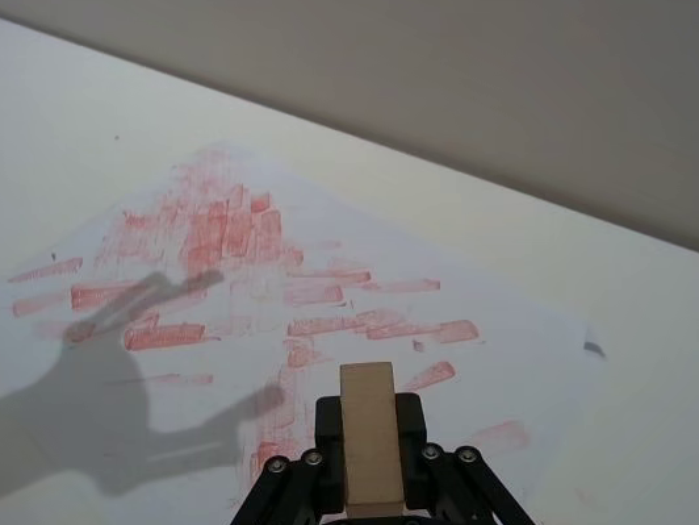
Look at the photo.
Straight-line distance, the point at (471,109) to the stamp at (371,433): 235 mm.
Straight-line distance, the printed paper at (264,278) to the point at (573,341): 167 mm.
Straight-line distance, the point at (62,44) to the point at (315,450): 505 mm.
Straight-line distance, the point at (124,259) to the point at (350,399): 199 mm.
